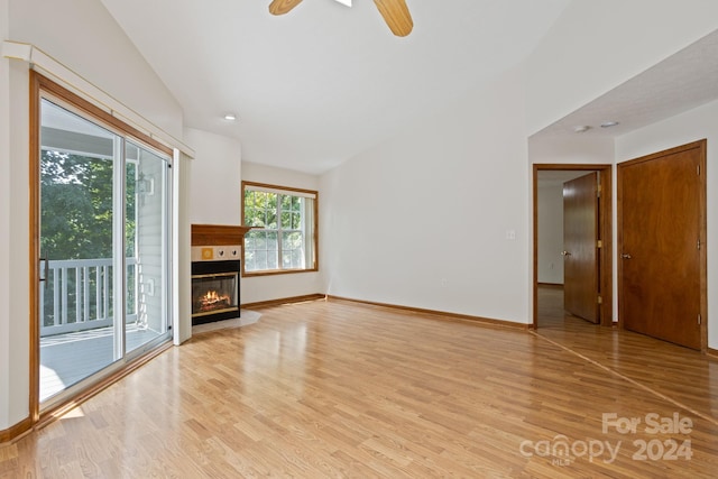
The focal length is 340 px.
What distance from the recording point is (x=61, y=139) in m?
2.48

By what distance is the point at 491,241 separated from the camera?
15.1 ft

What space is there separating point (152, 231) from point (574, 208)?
568cm

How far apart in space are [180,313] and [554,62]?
16.3ft

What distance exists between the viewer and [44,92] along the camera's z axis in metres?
2.09

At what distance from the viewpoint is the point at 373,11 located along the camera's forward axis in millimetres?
2994

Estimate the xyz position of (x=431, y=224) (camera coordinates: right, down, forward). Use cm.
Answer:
(112, -23, 521)

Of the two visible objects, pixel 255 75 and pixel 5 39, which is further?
pixel 255 75

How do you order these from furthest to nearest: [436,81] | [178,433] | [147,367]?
[436,81] → [147,367] → [178,433]

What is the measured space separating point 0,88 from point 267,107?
277 cm

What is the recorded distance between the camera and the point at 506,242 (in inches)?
176

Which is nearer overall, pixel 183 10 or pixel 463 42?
pixel 183 10

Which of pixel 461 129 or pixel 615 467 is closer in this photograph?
pixel 615 467

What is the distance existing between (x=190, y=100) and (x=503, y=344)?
4547 mm

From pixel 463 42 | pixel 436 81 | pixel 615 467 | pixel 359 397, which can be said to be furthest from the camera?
pixel 436 81

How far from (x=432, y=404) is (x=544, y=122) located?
3.33m

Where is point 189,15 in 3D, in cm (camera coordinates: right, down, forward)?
(-140, -185, 278)

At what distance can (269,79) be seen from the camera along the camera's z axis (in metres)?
3.74

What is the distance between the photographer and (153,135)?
10.5 ft

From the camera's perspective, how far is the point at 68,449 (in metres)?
1.83

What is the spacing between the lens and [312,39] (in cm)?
323

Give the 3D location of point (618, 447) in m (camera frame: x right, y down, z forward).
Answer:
(1.41, 1.12, 1.83)

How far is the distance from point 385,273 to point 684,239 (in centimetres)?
381
